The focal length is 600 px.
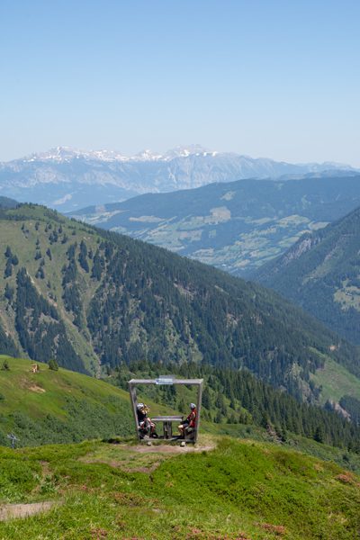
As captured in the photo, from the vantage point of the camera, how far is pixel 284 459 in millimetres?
54250

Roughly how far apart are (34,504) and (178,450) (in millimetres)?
19915

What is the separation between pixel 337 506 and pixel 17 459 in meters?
24.5

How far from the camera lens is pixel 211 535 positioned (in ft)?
97.8

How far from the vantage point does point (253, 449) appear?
177ft

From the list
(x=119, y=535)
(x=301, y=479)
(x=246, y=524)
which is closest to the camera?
(x=119, y=535)

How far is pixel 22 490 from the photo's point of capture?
1501 inches

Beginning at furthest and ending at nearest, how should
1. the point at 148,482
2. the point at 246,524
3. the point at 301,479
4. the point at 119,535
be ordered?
the point at 301,479 → the point at 148,482 → the point at 246,524 → the point at 119,535

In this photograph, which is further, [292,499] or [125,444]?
[125,444]

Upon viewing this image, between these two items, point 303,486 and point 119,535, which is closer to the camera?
point 119,535

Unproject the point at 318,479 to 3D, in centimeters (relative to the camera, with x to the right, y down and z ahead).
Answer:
(1202, 1820, 5200)

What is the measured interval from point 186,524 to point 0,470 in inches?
580

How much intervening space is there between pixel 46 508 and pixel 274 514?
667 inches

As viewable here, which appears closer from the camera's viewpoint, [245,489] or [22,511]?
[22,511]

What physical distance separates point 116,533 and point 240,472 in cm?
2025

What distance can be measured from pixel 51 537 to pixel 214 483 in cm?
1963

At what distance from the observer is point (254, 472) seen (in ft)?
158

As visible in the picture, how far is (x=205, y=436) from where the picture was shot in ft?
186

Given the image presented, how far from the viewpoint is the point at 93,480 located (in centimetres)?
4050

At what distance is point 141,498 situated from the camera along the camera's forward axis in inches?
1483

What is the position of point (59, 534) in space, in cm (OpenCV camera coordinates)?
(-547, 1203, 2722)

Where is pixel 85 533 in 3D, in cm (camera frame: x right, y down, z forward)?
(-435, 1218, 2766)

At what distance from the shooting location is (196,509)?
36.8m
